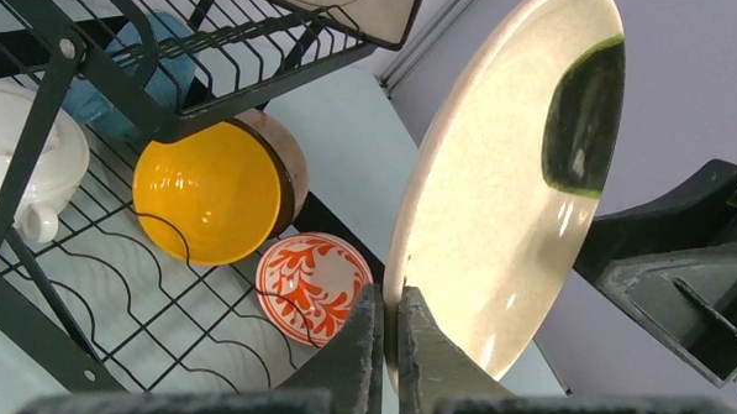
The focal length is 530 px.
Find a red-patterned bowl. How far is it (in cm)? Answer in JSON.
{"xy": [312, 271], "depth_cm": 52.3}
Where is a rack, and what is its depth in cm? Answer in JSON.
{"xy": [161, 320], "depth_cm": 41.9}
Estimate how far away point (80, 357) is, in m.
0.32
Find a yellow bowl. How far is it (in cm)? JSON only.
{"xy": [208, 190], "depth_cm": 47.0}
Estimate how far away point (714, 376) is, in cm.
23.4
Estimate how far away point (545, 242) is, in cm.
23.2
